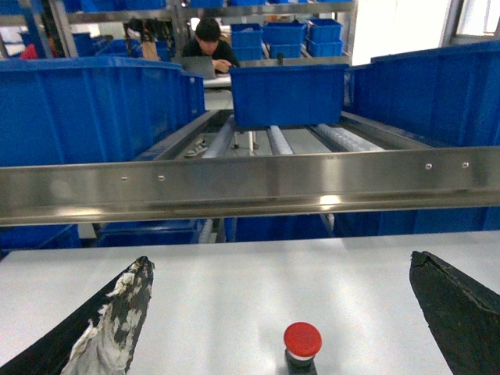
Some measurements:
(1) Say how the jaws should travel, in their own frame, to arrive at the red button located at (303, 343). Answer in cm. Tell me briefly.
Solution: Shift 3.9 cm right, 21.8 cm down and 12.0 cm forward.
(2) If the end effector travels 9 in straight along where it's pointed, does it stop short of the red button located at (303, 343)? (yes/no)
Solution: no
